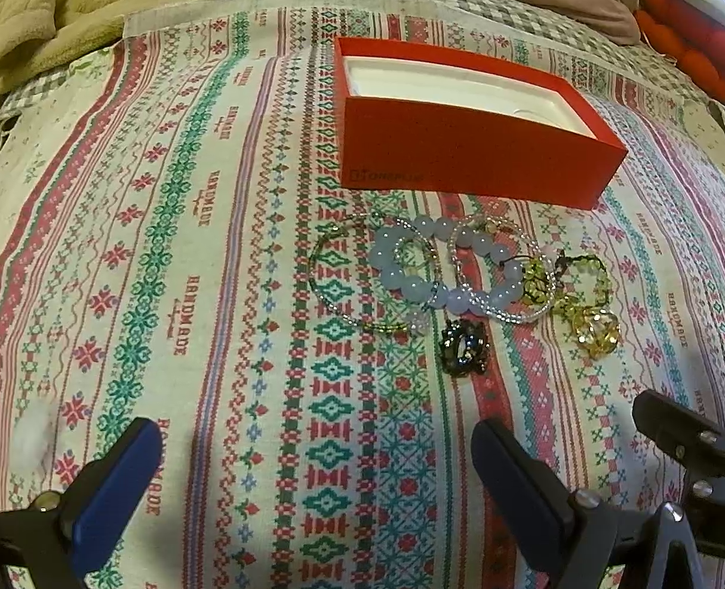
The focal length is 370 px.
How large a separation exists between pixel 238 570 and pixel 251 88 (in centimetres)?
28.9

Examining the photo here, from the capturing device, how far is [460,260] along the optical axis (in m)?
0.177

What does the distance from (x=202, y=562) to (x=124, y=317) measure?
11.3 cm

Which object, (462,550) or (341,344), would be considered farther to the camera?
(341,344)

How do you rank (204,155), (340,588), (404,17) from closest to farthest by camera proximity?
(340,588)
(204,155)
(404,17)

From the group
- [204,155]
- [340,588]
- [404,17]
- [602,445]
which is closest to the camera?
[340,588]

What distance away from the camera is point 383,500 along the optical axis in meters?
0.116

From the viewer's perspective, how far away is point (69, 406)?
4.72 inches

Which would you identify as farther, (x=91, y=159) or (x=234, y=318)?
(x=91, y=159)

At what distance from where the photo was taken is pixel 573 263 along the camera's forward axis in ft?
0.611

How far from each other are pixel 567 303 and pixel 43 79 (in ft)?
2.044

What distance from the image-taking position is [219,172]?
190mm

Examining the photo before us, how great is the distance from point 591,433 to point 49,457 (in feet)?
0.811

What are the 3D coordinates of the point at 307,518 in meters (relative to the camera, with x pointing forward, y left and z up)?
(0.109, 0.017, -0.077)

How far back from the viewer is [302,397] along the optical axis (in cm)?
13.4

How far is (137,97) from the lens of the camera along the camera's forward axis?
26.4cm

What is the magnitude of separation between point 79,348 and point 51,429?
42 mm

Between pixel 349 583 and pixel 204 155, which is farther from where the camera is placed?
pixel 204 155

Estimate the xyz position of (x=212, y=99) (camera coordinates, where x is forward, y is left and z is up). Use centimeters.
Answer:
(22.6, 10.4, 14.5)

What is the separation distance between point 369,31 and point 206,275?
0.306m

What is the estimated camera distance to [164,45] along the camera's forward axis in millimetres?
284

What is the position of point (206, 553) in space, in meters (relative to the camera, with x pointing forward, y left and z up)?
(0.097, 0.052, -0.091)

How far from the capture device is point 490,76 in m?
0.214
